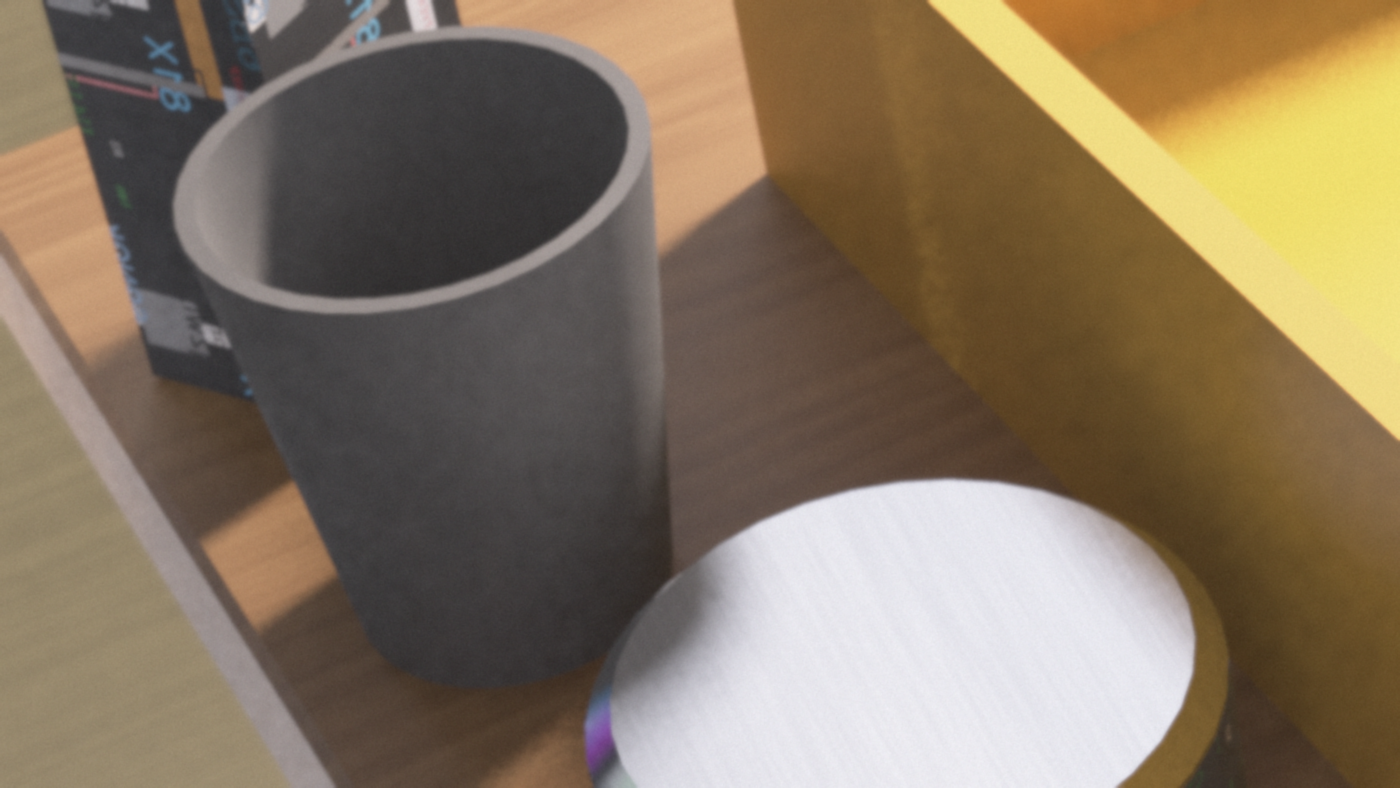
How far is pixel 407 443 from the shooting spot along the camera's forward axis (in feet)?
2.261

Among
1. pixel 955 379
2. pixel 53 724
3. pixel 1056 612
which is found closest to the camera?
pixel 1056 612

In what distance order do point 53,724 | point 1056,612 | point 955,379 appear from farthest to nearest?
point 53,724 → point 955,379 → point 1056,612

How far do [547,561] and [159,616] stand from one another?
54.1cm

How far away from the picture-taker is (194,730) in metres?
1.259

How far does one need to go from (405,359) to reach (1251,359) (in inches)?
4.48

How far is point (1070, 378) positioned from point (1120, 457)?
14mm

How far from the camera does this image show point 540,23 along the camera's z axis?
2.823 ft

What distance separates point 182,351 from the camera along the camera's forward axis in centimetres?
78.9

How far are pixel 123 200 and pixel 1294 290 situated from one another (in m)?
0.211

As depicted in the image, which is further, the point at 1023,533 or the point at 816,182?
the point at 816,182

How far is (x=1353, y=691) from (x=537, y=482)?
11.7 cm

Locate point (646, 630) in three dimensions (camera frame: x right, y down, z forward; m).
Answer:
(-0.007, 0.032, 0.674)

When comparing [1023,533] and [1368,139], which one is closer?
[1023,533]

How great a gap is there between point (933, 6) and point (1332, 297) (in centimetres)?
8.9

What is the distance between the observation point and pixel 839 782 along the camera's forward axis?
644mm

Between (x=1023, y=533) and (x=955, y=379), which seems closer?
(x=1023, y=533)

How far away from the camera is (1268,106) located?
80.0cm

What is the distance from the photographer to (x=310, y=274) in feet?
2.391

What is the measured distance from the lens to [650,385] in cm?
70.9

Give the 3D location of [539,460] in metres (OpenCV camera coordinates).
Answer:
(-0.022, 0.009, 0.695)

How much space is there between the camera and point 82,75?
2.494 feet

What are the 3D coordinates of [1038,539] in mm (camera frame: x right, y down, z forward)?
(45, 19, 675)
